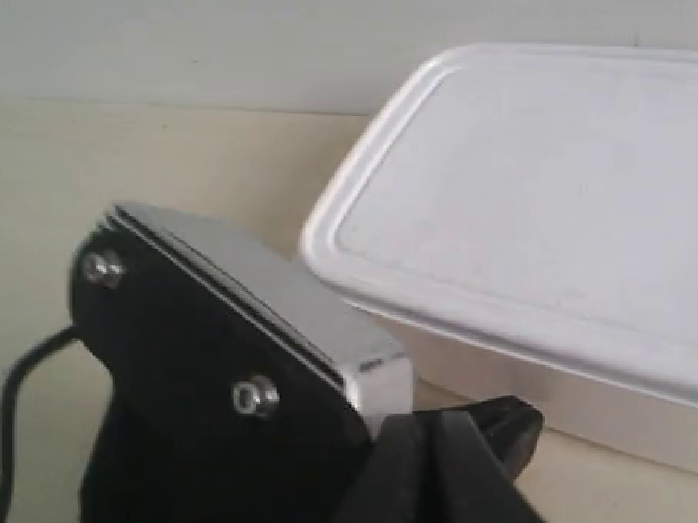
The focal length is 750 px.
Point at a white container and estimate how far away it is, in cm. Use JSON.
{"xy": [616, 228], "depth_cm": 24.9}
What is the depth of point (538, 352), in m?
0.237
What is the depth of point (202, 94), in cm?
46.1
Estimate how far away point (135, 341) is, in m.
0.133
